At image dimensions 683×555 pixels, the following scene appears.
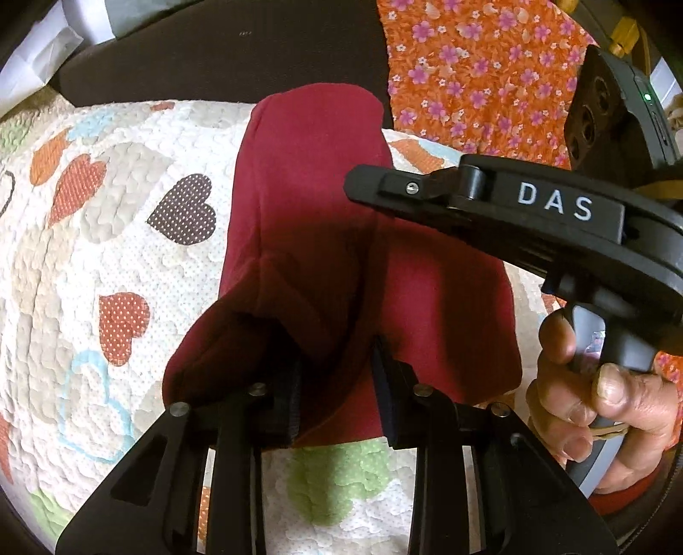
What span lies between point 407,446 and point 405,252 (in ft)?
0.343

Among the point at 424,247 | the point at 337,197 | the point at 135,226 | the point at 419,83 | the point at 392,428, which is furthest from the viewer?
the point at 419,83

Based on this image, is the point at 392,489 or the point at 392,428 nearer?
the point at 392,428

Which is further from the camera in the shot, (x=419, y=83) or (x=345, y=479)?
(x=419, y=83)

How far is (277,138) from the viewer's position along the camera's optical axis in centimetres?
12.1

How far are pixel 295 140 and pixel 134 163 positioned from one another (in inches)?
8.70

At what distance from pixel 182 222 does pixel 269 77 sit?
252 millimetres

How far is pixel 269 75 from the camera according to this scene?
28.0 cm

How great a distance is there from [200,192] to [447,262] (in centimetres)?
22.2

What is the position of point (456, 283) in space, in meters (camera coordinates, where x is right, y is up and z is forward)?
(0.074, -0.002, 0.154)

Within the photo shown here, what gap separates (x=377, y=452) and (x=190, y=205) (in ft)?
0.879

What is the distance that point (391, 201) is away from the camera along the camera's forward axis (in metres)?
0.105

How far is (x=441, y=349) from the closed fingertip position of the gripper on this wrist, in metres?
0.064

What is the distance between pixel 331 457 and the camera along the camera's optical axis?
0.531ft

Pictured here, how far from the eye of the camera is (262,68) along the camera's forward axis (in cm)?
26.9

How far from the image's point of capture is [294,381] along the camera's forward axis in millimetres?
82

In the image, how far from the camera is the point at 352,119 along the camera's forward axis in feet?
0.417

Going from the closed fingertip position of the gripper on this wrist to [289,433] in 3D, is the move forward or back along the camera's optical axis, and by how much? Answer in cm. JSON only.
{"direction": "back", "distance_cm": 6.8}

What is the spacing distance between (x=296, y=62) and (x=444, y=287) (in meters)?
0.349

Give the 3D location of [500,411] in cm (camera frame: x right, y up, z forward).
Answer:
(5.0, -4.0, 6.2)

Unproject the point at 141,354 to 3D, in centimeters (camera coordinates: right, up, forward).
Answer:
(-15.3, -5.8, 15.7)

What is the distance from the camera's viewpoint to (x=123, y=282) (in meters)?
0.170

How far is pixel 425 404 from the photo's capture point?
0.069 m

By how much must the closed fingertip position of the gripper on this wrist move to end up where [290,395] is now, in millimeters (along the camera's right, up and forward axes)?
(-15, -1, -55)

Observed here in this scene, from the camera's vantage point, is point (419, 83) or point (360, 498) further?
point (419, 83)

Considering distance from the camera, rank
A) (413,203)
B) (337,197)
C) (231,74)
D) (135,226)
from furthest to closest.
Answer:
(231,74) > (135,226) > (337,197) > (413,203)

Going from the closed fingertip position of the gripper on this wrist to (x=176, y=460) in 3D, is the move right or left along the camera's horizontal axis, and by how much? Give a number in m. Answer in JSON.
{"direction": "left", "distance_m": 0.040}
